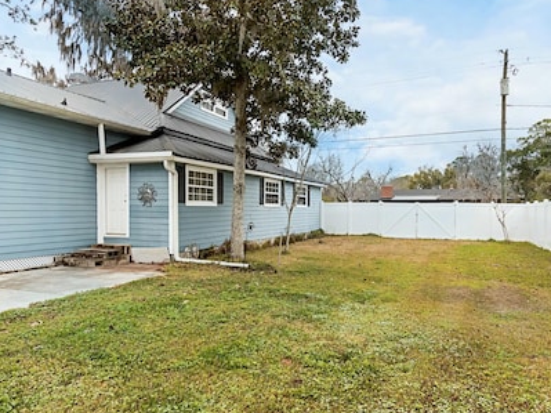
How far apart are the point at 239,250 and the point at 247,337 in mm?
5109

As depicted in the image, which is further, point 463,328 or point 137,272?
point 137,272

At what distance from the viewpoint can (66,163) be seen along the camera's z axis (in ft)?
30.7

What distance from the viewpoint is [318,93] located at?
8236 mm

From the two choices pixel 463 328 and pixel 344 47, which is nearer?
pixel 463 328

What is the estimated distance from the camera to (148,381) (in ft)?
10.5

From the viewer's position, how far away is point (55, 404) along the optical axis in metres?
2.90

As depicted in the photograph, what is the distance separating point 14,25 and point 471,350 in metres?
20.4

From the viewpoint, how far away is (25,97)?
832 centimetres

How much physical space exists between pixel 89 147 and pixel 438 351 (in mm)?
8884

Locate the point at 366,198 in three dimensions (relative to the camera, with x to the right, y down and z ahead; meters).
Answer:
(7.91, -0.71, 34.53)

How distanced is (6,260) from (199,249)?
3.93 meters

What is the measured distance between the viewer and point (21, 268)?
8447 mm

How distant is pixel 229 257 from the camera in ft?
32.0

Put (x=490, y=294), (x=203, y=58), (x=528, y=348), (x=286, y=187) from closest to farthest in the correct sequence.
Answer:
(x=528, y=348)
(x=490, y=294)
(x=203, y=58)
(x=286, y=187)

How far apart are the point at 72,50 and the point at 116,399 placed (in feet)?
63.4

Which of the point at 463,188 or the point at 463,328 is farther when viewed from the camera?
the point at 463,188

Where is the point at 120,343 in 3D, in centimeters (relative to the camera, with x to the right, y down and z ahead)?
(-147, 132, 407)

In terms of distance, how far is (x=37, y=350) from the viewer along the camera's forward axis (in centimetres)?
390

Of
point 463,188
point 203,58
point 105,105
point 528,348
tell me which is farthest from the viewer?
point 463,188

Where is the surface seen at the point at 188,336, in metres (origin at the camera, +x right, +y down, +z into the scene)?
(-0.87, 1.33, 4.25)

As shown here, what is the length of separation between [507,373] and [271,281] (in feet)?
15.2

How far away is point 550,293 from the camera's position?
6193 millimetres
